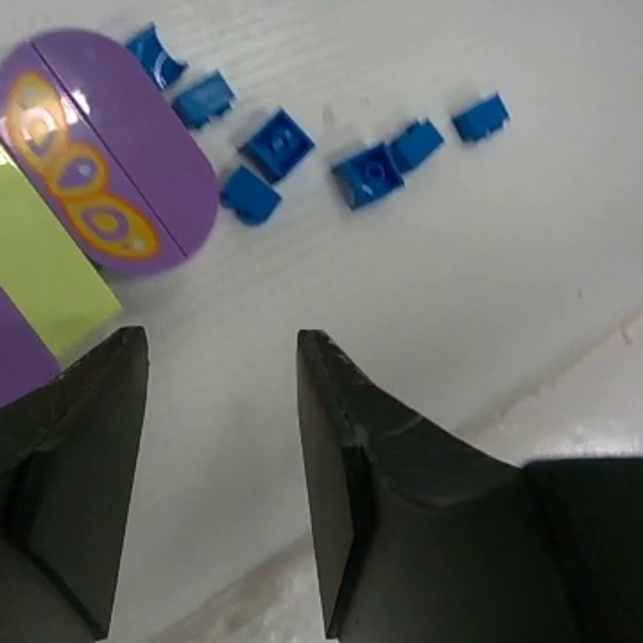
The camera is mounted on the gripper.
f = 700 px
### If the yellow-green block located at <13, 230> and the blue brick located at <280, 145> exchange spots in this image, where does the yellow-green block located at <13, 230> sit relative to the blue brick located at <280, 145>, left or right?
right

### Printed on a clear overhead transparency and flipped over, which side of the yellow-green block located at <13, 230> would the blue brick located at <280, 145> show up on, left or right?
left

